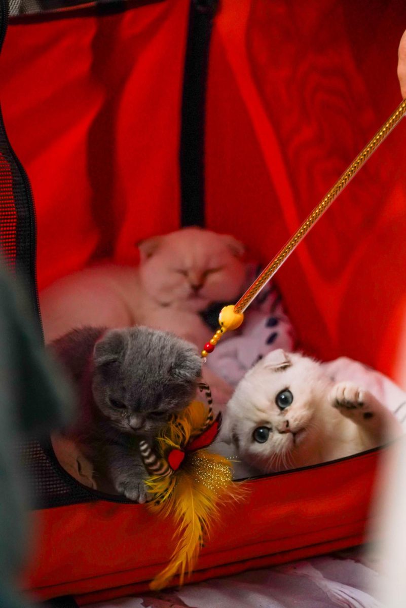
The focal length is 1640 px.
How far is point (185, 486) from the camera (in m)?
1.344
